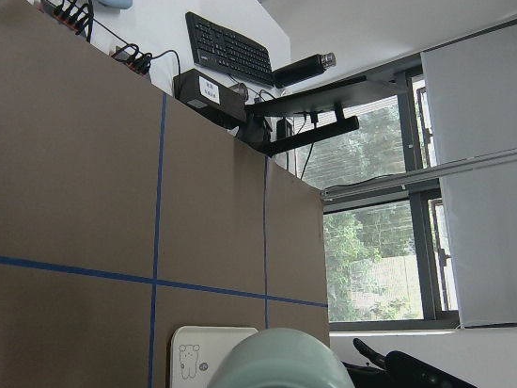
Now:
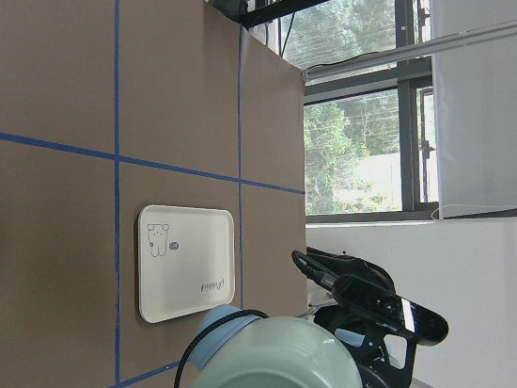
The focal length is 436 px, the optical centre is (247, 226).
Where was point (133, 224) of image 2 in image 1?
[166, 346]
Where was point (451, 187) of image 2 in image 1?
[471, 297]
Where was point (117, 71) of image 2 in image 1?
[160, 202]
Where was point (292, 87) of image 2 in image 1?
[312, 205]
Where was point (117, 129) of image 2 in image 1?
[157, 255]
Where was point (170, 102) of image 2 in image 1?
[204, 227]
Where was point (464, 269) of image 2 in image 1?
[495, 383]
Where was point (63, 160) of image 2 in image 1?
[108, 287]
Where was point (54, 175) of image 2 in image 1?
[99, 301]
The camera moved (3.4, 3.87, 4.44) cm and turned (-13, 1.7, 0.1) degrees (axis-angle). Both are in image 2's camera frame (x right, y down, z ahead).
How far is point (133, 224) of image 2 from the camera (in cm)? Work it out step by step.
Match in image 1: (166, 346)
Lens distortion: small
With the camera's turn undone = (166, 346) rotated by (13, -1.7, -0.1) degrees = (156, 245)
Parallax in x = 156 - 133 = 23 px
Pixels from centre = 156 - 247 = -91 px
Depth = (focal length × move right - pixels from centre × move ahead) / parallax = (436 × 3.4 - (-91) × 4.44) / 23 = (1482.4 - (-404.04)) / 23 = 1886.44 / 23 = 82.0 cm
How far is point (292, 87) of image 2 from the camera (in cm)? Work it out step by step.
Match in image 1: (312, 205)
Lens distortion: small
With the camera's turn undone = (312, 205) rotated by (13, -1.7, -0.1) degrees = (301, 103)
Parallax in y = 103 - 87 = 16 px
Pixels from centre = 103 - 226 = -123 px
Depth = (focal length × move down - pixels from centre × move ahead) / parallax = (436 × 3.87 - (-123) × 4.44) / 16 = (1687.32 - (-546.12)) / 16 = 2233.44 / 16 = 139.6 cm
